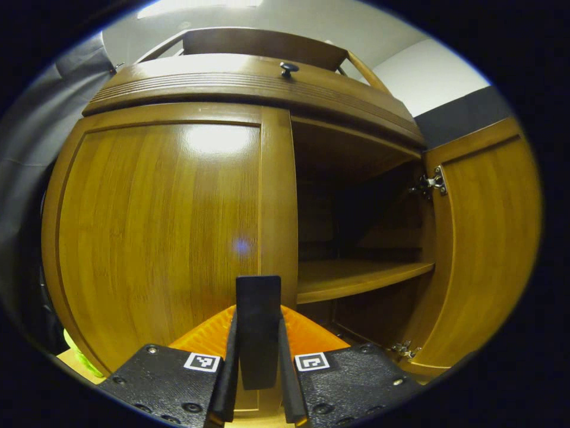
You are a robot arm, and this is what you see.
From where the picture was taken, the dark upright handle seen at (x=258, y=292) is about 107 millimeters away.
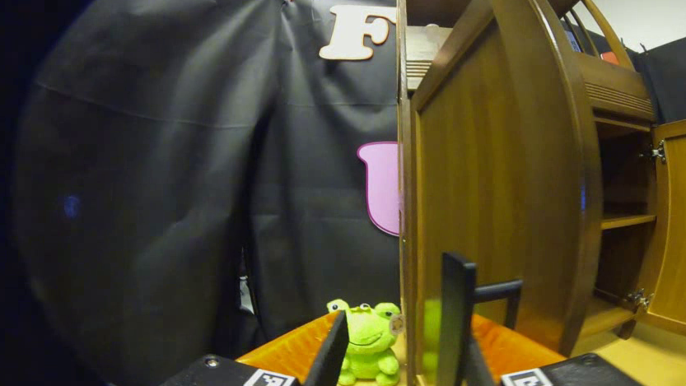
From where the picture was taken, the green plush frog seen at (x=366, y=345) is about 375 millimeters away.
